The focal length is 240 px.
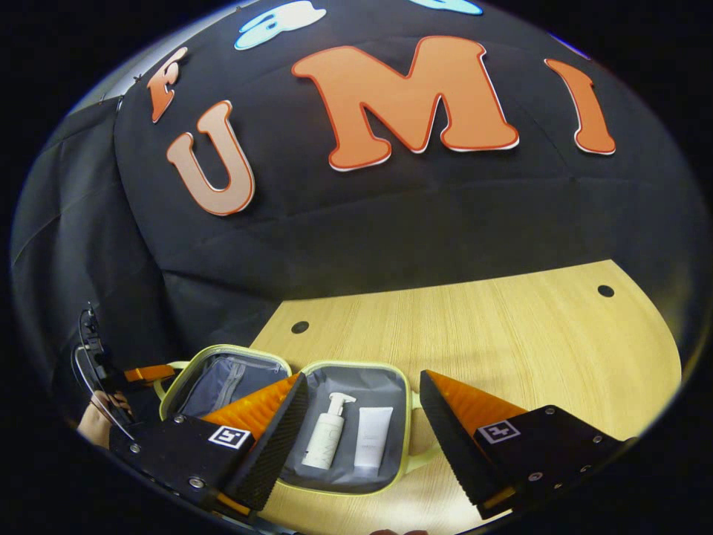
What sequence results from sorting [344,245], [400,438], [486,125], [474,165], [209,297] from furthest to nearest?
[209,297] > [344,245] > [474,165] > [486,125] > [400,438]

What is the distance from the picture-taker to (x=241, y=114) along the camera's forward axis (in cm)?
36.6

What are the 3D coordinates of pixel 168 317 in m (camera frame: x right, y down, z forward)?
(-0.747, 0.217, 0.708)

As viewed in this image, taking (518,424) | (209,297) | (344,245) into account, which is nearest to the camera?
(518,424)

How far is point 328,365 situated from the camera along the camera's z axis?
40.2 centimetres

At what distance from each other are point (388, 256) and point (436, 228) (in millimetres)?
143

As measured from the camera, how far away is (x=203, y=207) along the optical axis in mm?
533

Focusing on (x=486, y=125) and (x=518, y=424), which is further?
(x=486, y=125)

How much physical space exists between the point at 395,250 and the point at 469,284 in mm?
237

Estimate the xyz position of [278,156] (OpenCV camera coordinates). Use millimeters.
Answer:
(-161, -264, 431)

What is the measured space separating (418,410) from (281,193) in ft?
1.838

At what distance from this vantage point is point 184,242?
23.70 inches

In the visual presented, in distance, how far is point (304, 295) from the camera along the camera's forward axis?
722mm

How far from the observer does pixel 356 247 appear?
1.872 ft

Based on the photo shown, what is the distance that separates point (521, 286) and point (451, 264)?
0.684 ft

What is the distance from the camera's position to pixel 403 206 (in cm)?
47.7

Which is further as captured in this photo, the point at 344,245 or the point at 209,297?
the point at 209,297

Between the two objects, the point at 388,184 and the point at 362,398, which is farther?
the point at 388,184

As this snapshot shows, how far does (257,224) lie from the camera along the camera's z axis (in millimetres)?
557

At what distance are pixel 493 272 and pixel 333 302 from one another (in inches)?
18.39

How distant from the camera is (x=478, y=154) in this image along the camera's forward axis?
0.365m

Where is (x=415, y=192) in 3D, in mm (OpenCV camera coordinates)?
(118, -171, 449)

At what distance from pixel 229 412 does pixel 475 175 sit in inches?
20.45
